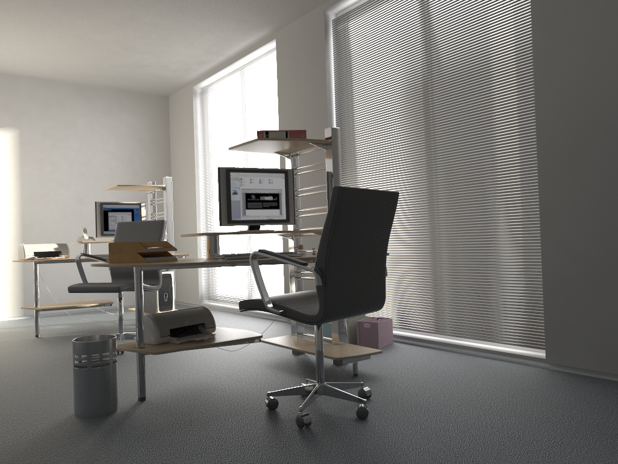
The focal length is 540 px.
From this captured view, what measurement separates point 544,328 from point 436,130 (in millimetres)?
1603

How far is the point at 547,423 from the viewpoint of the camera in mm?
2296

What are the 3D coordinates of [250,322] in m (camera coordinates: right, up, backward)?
(-0.60, -0.94, -5.56)

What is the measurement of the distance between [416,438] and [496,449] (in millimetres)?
311

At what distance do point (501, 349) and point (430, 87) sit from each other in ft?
6.45

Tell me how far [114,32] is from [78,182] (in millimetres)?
2344

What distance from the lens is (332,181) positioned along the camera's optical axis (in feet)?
11.5

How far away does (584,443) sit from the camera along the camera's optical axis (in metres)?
2.07

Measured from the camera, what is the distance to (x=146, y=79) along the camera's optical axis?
695 centimetres

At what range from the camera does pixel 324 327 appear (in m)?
4.42

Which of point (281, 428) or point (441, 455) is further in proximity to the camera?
point (281, 428)

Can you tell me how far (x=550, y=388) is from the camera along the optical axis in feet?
9.22

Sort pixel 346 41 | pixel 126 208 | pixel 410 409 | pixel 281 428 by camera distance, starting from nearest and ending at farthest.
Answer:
1. pixel 281 428
2. pixel 410 409
3. pixel 346 41
4. pixel 126 208

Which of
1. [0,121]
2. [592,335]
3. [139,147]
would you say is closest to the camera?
[592,335]

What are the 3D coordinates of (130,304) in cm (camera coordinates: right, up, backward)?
(-245, -99, -733)

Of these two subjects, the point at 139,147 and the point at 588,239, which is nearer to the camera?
the point at 588,239

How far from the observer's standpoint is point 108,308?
714cm

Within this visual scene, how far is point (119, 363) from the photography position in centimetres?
380

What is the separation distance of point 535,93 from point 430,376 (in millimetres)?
1834

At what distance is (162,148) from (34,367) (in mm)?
4479

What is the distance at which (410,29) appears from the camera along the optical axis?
13.7ft

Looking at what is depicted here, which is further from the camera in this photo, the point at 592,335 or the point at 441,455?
the point at 592,335

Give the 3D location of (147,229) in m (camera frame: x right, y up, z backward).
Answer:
(-1.39, 0.02, -4.61)
